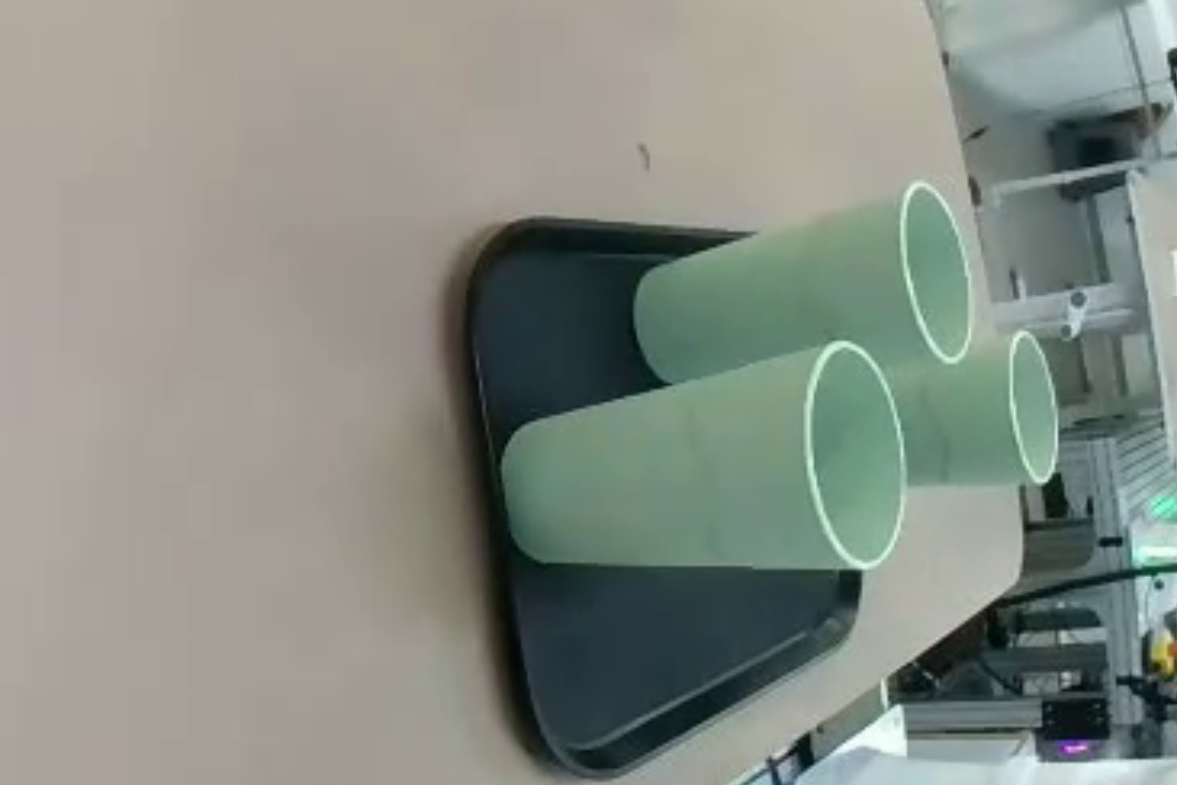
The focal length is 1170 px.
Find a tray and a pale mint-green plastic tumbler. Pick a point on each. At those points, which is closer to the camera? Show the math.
Tray: at (628, 657), depth: about 56.7 cm
Pale mint-green plastic tumbler: at (763, 464), depth: about 40.9 cm
Compare the depths: 40.9 < 56.7
Closer to the camera: pale mint-green plastic tumbler
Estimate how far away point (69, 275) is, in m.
0.365
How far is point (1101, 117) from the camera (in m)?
4.037
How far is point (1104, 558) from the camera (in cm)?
239.9
